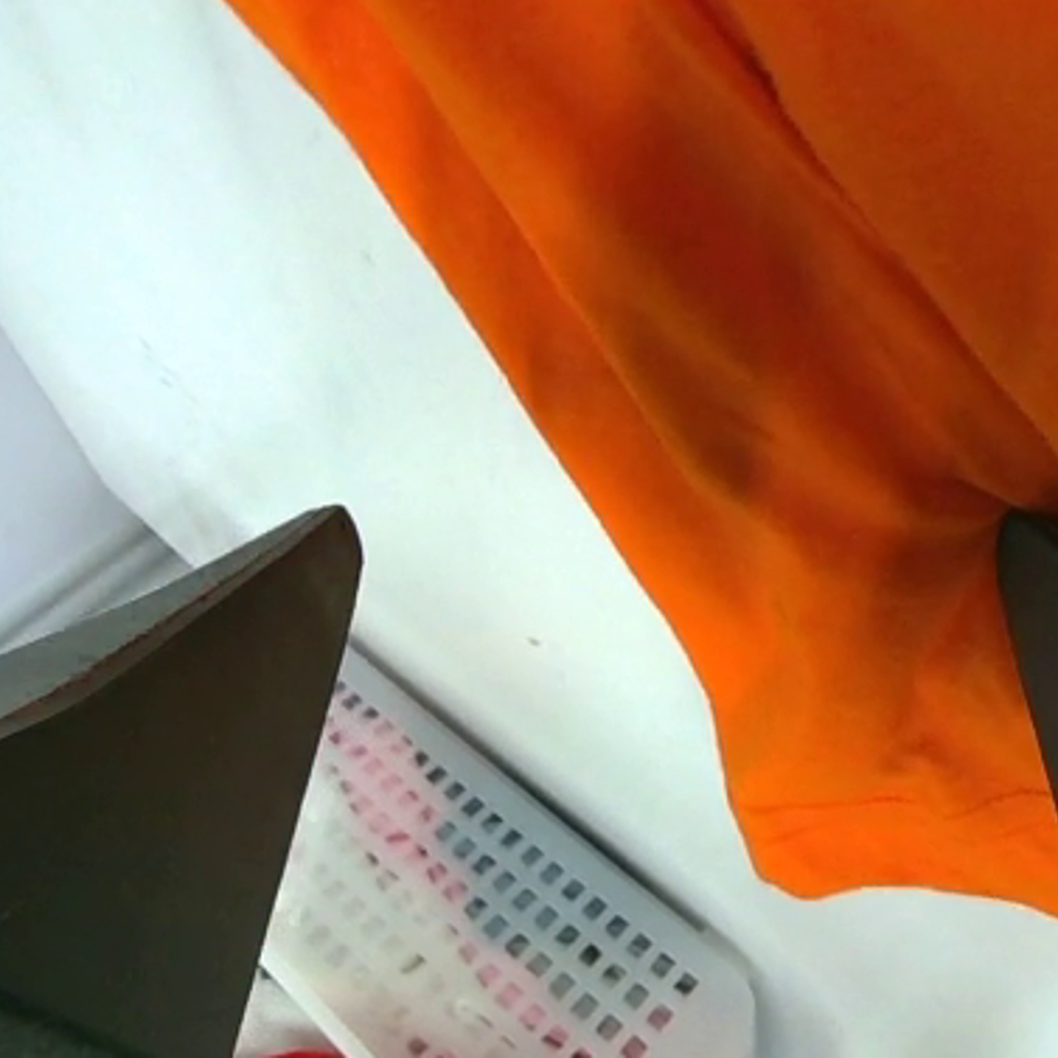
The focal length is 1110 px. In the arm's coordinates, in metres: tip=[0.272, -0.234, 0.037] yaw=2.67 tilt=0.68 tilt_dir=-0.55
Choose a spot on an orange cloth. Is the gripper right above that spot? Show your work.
Orange cloth: at (871, 116)
Where the gripper would land: (735, 468)
Gap right in the picture ≈ 0.008 m
Gap up in the picture ≈ 0.056 m
Picture right, in the arm's axes = (cos(yaw), sin(yaw)) = (cos(2.67), sin(2.67)) = (-0.891, 0.454)
Picture up, in the arm's axes = (-sin(yaw), cos(yaw)) = (-0.454, -0.891)
Move = gap right · picture right + gap up · picture up = 0.008 · (-0.891, 0.454) + 0.056 · (-0.454, -0.891) = (-0.033, -0.046) m
Goal = tip + move = (0.272, -0.234) + (-0.033, -0.046) = (0.239, -0.280) m
Distance to move = √((-0.033)² + (-0.046)²) = 0.057 m
Lined up (within 0.02 m)? 0.057 ≥ 0.02, so no
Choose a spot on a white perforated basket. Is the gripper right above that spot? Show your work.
White perforated basket: at (447, 924)
Where the gripper would land: (735, 468)
Gap right in the picture ≈ -0.085 m
Gap up in the picture ≈ -0.282 m
Picture right, in the arm's axes = (cos(yaw), sin(yaw)) = (cos(2.67), sin(2.67)) = (-0.891, 0.454)
Picture up, in the arm's axes = (-sin(yaw), cos(yaw)) = (-0.454, -0.891)
Move = gap right · picture right + gap up · picture up = -0.085 · (-0.891, 0.454) + (-0.282) · (-0.454, -0.891) = (0.204, 0.213) m
Goal = tip + move = (0.272, -0.234) + (0.204, 0.213) = (0.476, -0.021) m
Distance to move = √(0.204² + 0.213²) = 0.295 m
Lined up (within 0.02 m)? 0.295 ≥ 0.02, so no
